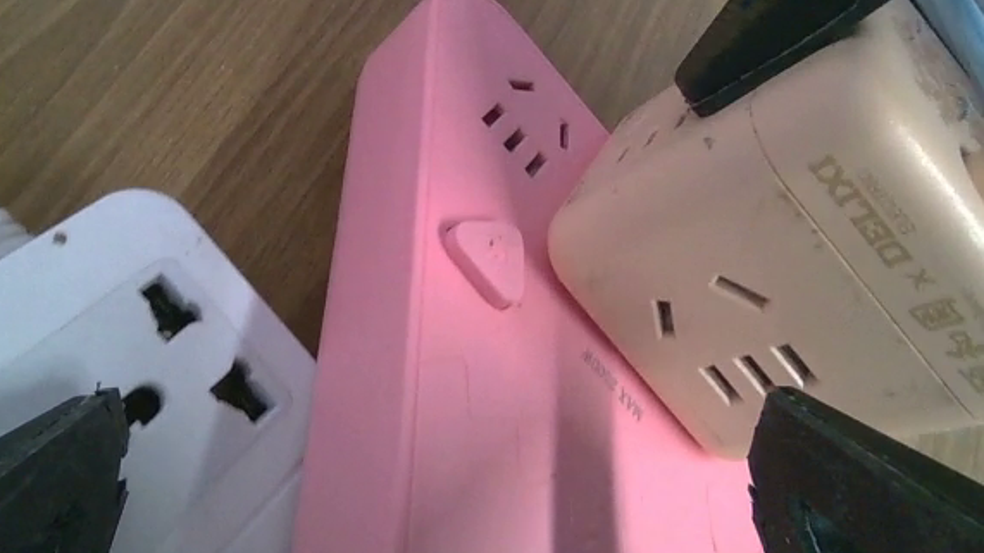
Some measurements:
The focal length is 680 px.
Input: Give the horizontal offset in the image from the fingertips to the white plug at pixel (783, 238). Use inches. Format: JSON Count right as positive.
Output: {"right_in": 1.9}
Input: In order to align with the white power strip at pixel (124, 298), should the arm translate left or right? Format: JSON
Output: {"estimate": "left"}
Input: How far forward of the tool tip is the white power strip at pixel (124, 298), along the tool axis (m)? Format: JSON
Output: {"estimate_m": 0.018}
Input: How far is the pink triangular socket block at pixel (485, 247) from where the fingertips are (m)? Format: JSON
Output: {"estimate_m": 0.030}
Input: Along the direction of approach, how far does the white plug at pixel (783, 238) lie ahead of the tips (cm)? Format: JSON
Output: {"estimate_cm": 0.9}
